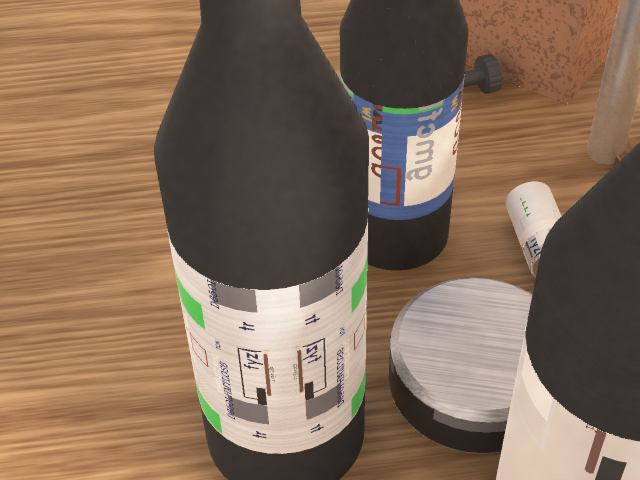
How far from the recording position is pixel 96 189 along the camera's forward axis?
2.062 feet

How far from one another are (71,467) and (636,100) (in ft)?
1.187

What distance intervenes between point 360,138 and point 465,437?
182 millimetres

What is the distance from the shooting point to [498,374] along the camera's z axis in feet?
1.613

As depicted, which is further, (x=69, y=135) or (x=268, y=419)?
(x=69, y=135)

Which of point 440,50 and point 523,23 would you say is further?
point 523,23

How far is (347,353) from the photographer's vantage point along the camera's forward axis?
0.431m

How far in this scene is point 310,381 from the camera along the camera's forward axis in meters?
0.426

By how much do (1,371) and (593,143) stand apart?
14.00 inches

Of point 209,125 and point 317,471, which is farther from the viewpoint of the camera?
point 317,471

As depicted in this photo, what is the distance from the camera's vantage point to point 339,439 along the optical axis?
47.1 cm

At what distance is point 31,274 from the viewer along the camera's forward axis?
1.920 ft

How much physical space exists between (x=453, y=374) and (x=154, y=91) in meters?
0.302

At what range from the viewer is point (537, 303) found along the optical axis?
34.0 cm

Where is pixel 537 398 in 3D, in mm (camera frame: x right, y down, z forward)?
(72, 53, 357)

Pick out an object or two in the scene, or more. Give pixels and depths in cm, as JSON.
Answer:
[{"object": "can", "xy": [459, 361], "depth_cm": 49.7}]

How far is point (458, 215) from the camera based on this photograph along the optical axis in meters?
0.608

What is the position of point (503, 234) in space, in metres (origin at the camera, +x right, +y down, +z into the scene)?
(0.102, -0.003, 0.598)
